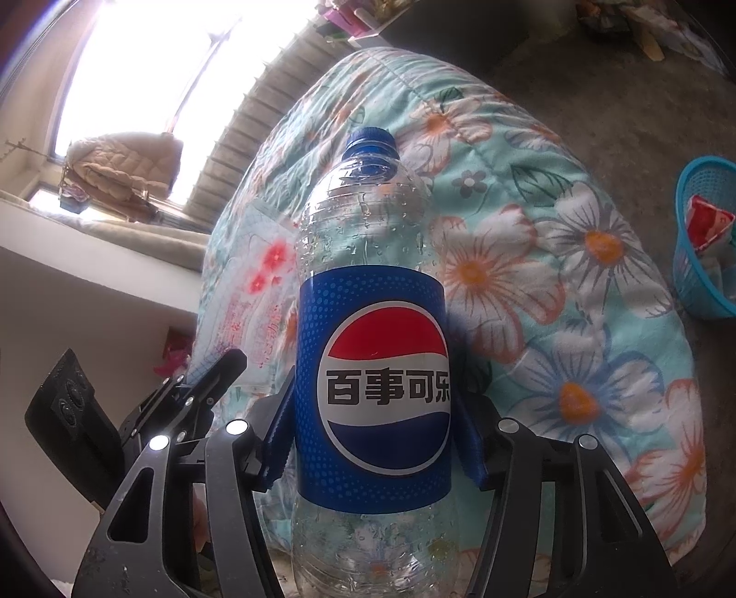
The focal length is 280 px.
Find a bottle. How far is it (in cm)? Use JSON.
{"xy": [399, 441], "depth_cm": 8.2}
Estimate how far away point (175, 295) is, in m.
1.140
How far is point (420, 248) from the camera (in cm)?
11.4
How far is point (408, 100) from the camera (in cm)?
21.3
